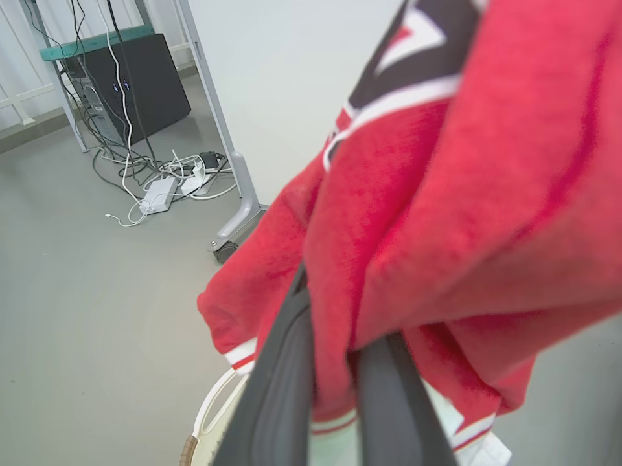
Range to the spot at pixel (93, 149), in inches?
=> Roughly 69.1 inches.
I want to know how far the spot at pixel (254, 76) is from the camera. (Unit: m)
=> Roughly 0.684 meters.
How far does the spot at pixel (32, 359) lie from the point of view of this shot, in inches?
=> Roughly 29.7 inches.
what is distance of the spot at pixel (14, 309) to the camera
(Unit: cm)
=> Roughly 90.3 centimeters.
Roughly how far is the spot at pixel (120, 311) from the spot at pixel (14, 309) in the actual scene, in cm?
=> Roughly 35.3 centimeters.
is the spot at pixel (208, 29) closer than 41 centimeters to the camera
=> No.
